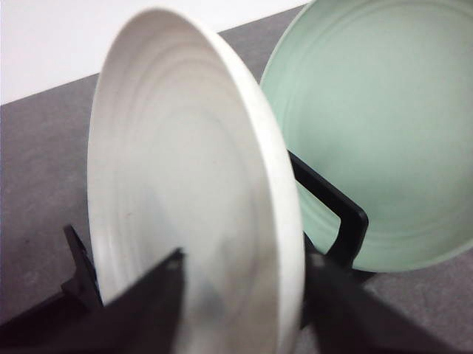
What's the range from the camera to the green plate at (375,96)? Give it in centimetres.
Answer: Around 23.6 centimetres.
